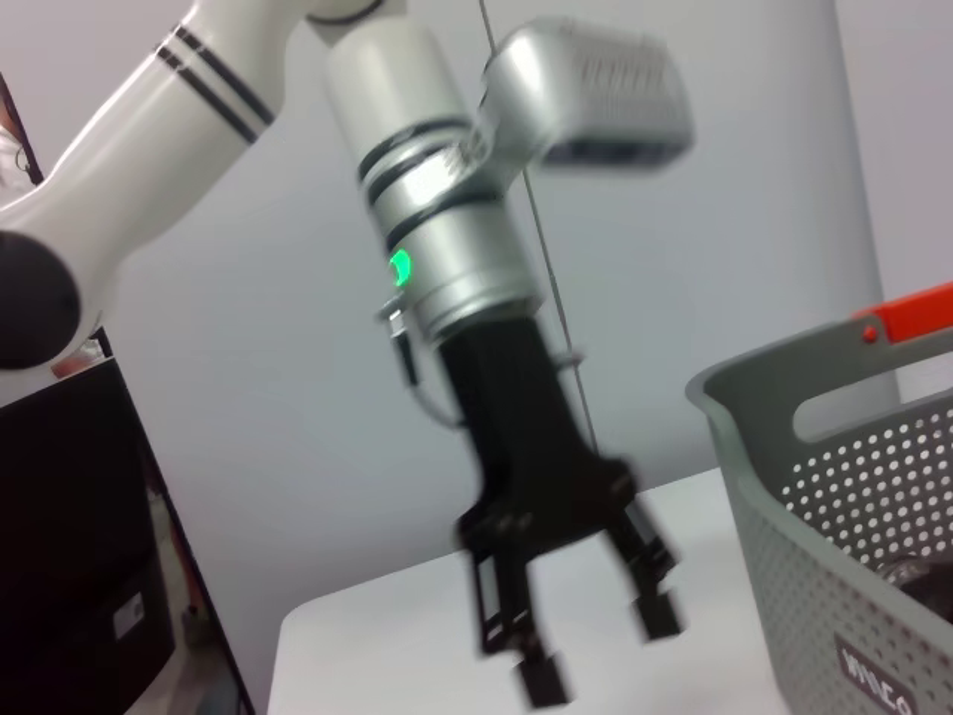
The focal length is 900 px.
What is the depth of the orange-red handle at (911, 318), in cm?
51.4
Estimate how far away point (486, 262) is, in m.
0.410
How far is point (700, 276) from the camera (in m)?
0.820
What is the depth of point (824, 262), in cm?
82.8
